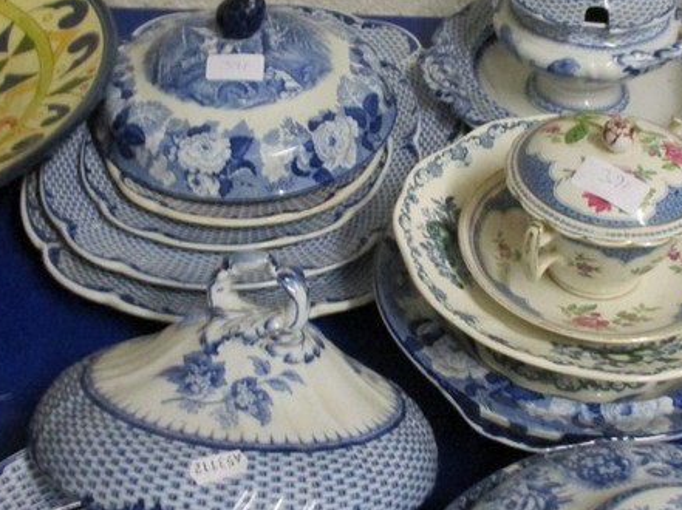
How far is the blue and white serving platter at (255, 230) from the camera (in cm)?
93.7
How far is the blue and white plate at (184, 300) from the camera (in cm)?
90.6
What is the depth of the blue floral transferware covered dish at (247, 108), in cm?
94.5
